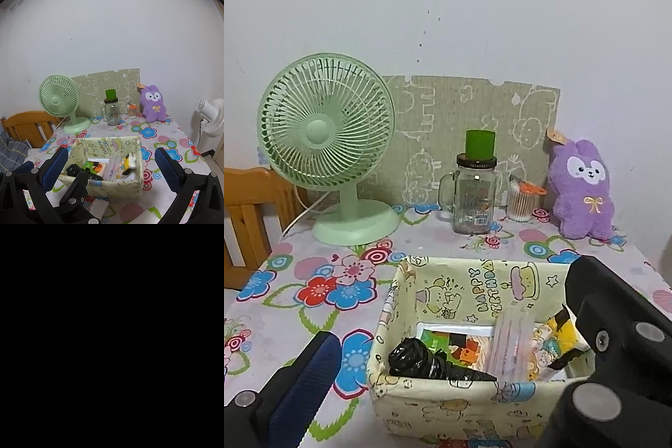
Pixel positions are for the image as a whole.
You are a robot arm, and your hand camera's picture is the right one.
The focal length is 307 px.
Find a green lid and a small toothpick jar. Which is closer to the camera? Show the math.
Green lid: pixel (481, 145), depth: about 49.7 cm
Small toothpick jar: pixel (520, 203), depth: about 61.0 cm
Comparison: 49.7 < 61.0
Closer to the camera: green lid
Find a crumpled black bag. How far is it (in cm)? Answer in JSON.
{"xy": [431, 359], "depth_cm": 23.0}
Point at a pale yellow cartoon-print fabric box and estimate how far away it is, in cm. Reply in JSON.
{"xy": [464, 412], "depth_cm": 19.9}
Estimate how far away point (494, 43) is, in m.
0.515
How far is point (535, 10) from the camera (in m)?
0.477
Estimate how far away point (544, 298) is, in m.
0.326
